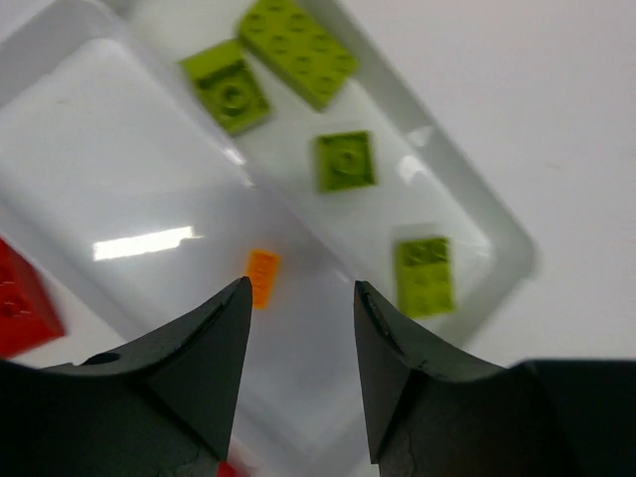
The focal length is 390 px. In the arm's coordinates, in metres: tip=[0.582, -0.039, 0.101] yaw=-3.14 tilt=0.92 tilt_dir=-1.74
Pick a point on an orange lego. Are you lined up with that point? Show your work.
Orange lego: pixel (262, 277)
Where the gripper would land, going straight down: (278, 273)
Gap right in the image ≈ -0.009 m
Gap up in the image ≈ -0.002 m
Image right, in the arm's axes = (cos(yaw), sin(yaw)) = (cos(-3.14), sin(-3.14)) = (-1.000, -0.002)
Image up, in the arm's axes = (-sin(yaw), cos(yaw)) = (0.002, -1.000)
Move = gap right · image right + gap up · image up = -0.009 · (-1.000, -0.002) + (-0.002) · (0.002, -1.000) = (0.009, 0.002) m
Target = tip + move = (0.582, -0.039) + (0.009, 0.002) = (0.591, -0.037) m
Distance to move = √(0.009² + 0.002²) = 0.009 m
Lined up (within 0.02 m)? 0.009 < 0.02, so yes
